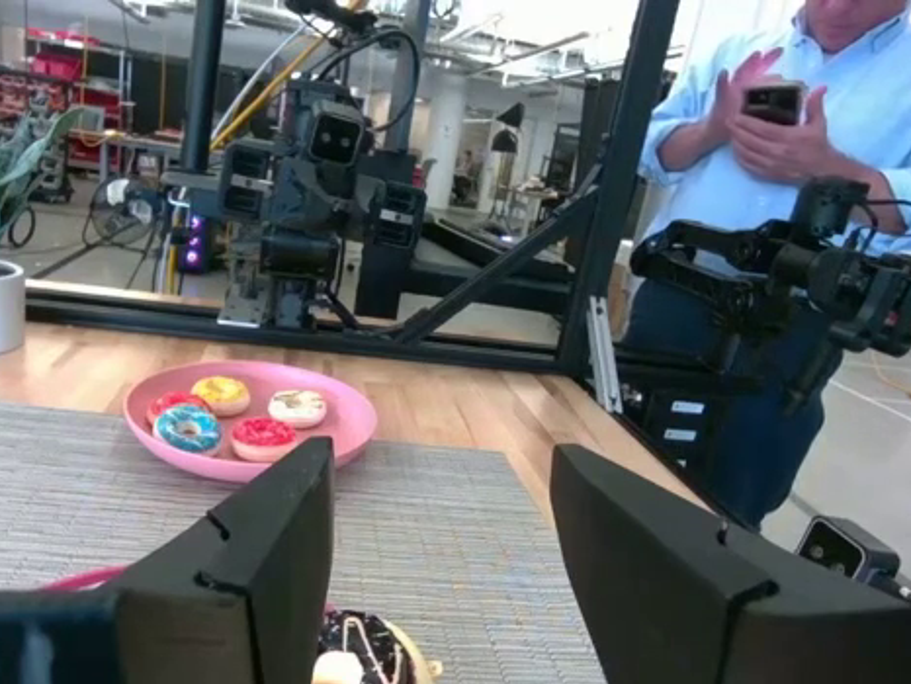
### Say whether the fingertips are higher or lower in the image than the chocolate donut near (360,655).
Higher.

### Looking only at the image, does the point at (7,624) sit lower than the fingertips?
Yes.

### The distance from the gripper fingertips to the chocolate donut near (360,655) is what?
16.4 cm.

